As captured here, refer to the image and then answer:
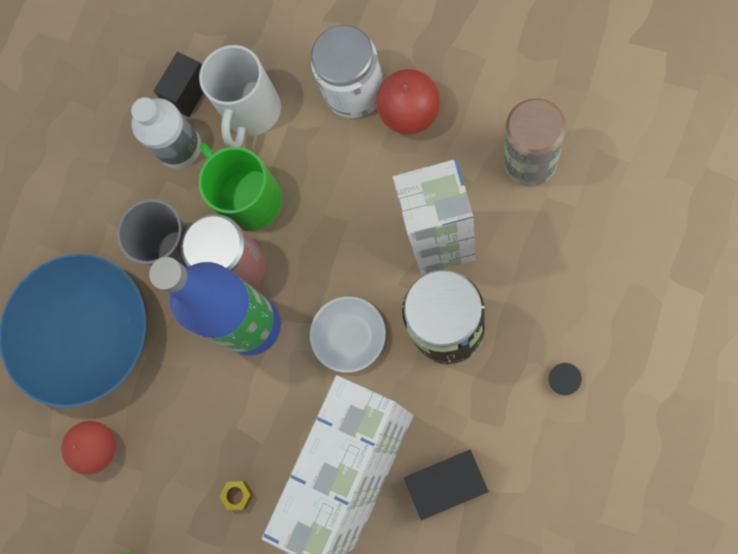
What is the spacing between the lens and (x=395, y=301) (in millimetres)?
1073

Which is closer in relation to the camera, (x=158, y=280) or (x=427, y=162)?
(x=158, y=280)

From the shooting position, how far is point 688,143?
1066 mm

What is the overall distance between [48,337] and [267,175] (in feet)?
1.161

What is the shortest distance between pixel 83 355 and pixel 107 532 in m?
0.220

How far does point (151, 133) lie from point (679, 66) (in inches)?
25.78

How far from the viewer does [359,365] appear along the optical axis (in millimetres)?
1048

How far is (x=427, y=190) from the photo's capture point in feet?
2.939

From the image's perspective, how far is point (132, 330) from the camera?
1.096 m

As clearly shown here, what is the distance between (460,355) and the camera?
39.02 inches

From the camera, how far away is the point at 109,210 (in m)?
1.148

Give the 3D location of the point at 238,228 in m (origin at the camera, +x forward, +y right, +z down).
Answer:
(1.005, -0.150, -0.056)

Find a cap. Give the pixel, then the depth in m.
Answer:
[565,379], 1.015 m

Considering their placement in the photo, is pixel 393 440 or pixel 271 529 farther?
pixel 393 440

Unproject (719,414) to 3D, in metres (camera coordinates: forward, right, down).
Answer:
(0.996, 0.399, 0.156)

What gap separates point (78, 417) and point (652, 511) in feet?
2.284

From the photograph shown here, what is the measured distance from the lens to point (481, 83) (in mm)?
1118
